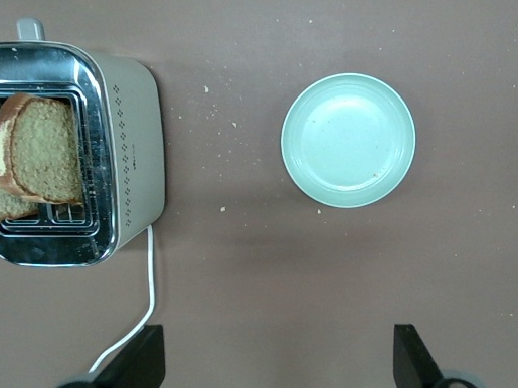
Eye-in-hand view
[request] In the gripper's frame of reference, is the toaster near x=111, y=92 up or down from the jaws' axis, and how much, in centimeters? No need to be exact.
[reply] Go 14 cm up.
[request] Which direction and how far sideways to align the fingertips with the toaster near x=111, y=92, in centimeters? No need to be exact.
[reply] Roughly 20 cm left.
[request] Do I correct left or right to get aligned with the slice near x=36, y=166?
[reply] Left for the slice near x=36, y=166.
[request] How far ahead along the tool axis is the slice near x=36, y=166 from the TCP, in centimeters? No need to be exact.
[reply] 23 cm.
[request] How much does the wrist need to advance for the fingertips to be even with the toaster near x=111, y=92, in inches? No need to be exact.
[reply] About 11 in along the axis.
